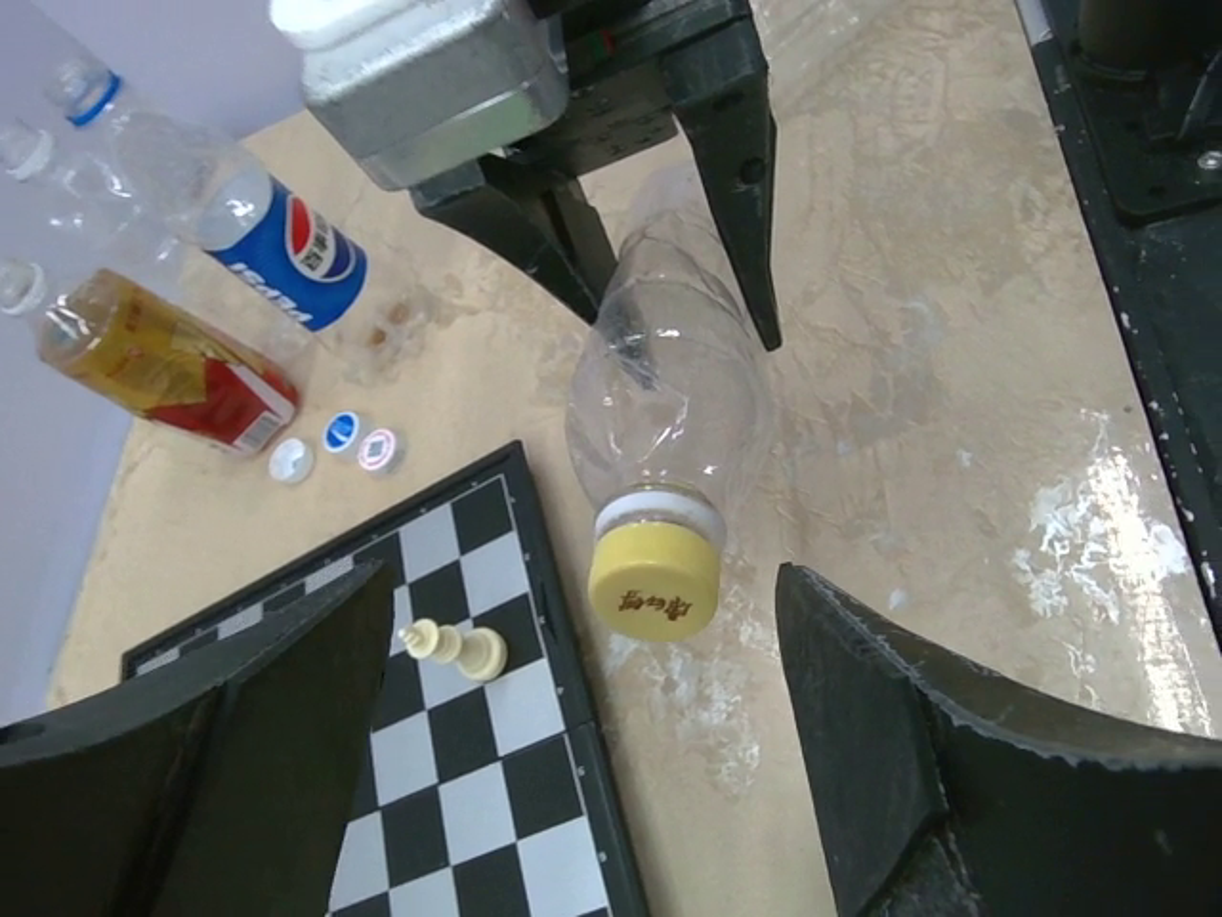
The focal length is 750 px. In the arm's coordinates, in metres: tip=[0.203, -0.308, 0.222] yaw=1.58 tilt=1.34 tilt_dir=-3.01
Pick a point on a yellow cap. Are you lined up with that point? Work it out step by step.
Yellow cap: pixel (655, 574)
Going straight down, the gripper lands at: (620, 609)
Offset right in the picture ≈ 0.010 m
Offset up in the picture ≈ 0.006 m
Picture right, in the arm's axes = (cos(yaw), sin(yaw)) = (cos(1.58), sin(1.58)) = (-0.009, 1.000)
Picture up, in the arm's axes = (-sin(yaw), cos(yaw)) = (-1.000, -0.009)
Move = offset right * picture right + offset up * picture up = 0.010 * (-0.009, 1.000) + 0.006 * (-1.000, -0.009) = (-0.006, 0.010) m
Goal = tip + move = (0.203, -0.308) + (-0.006, 0.010) = (0.197, -0.298) m
Distance to move = sqrt((-0.006)^2 + 0.010^2) = 0.012 m
Lined up (within 0.02 m)? 0.012 < 0.02, so yes
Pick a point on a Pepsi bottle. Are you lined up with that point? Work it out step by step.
Pepsi bottle: pixel (193, 176)
Going straight down, the gripper lands at: (620, 609)
Offset right in the picture ≈ -0.241 m
Offset up in the picture ≈ 0.252 m
Picture right, in the arm's axes = (cos(yaw), sin(yaw)) = (cos(1.58), sin(1.58)) = (-0.009, 1.000)
Picture up, in the arm's axes = (-sin(yaw), cos(yaw)) = (-1.000, -0.009)
Move = offset right * picture right + offset up * picture up = -0.241 * (-0.009, 1.000) + 0.252 * (-1.000, -0.009) = (-0.250, -0.243) m
Goal = tip + move = (0.203, -0.308) + (-0.250, -0.243) = (-0.047, -0.551) m
Distance to move = sqrt((-0.250)^2 + (-0.243)^2) = 0.349 m
Lined up (within 0.02 m)? 0.349 >= 0.02, so no
